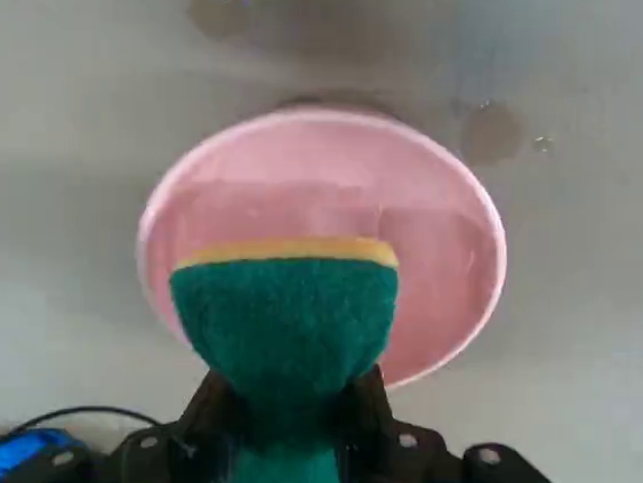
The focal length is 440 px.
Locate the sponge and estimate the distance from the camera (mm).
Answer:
(286, 320), 119 mm

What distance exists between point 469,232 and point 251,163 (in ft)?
0.295

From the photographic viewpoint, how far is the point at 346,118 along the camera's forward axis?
0.457ft

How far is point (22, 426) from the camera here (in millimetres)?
336

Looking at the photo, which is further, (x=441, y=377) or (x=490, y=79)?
(x=441, y=377)

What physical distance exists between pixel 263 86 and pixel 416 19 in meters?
0.065

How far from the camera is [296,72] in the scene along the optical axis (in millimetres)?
180

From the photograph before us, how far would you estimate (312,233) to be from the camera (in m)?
0.199

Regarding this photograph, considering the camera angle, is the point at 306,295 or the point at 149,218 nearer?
the point at 306,295

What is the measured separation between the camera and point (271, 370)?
0.121 metres

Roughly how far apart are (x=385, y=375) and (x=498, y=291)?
63 mm

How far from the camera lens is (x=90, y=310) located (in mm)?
261

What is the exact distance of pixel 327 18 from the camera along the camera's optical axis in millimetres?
168

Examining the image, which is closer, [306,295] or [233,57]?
[306,295]

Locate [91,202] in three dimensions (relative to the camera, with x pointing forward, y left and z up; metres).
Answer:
(0.219, 0.114, 0.019)

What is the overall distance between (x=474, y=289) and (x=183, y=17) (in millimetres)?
156

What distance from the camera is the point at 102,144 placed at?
0.201 meters

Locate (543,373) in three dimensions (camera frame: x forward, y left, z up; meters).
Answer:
(0.273, -0.139, -0.083)
